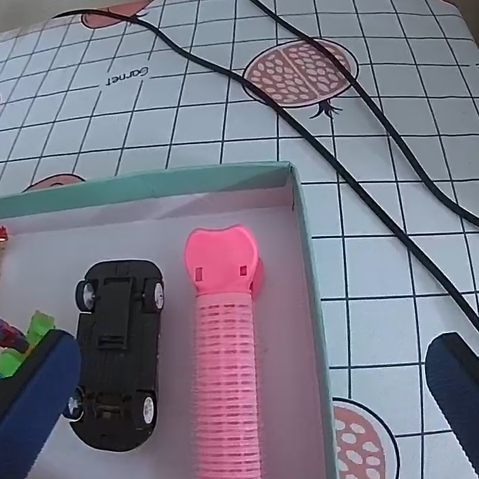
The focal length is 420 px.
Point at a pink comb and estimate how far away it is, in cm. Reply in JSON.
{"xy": [220, 258], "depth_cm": 15.4}
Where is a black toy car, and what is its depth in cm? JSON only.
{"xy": [118, 297], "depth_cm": 15.4}
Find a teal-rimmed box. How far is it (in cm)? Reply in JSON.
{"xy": [273, 175], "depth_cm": 17.5}
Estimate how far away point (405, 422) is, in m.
0.141
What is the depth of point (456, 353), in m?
0.087
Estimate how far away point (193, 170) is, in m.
0.176
